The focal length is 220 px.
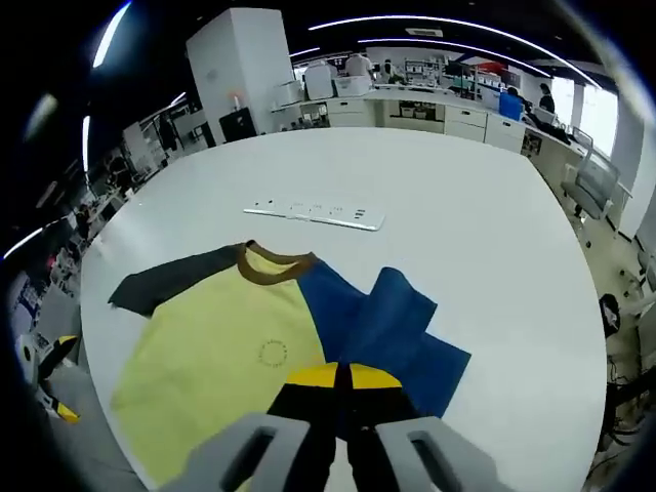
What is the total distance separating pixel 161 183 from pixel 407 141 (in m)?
1.281

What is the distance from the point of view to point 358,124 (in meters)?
1.834

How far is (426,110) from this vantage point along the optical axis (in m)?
3.325

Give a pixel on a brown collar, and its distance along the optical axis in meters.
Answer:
(275,264), 0.308 meters

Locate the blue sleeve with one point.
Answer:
(395,334)

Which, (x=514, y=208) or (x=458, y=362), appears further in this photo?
(x=514, y=208)

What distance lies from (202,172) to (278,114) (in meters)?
2.095

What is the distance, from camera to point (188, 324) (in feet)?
0.838

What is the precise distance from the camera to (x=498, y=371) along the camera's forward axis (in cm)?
16.8

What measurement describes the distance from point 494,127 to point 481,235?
194.3 centimetres

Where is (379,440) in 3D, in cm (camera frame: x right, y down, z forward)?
(1.2, 5.4, 4.9)

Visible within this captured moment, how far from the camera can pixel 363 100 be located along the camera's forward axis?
162.0 cm

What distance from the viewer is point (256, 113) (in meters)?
1.968

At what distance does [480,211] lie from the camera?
0.337m

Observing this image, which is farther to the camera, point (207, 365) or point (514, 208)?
point (514, 208)

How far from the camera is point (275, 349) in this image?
224 mm

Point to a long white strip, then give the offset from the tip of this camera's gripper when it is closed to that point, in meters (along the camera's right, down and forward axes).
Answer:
[313, 214], offset (-0.058, -0.144, 0.257)

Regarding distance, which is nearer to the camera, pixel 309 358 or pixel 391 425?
pixel 391 425

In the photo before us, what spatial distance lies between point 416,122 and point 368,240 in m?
4.323

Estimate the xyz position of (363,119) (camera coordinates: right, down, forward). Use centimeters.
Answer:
(23.7, -141.2, 177.3)
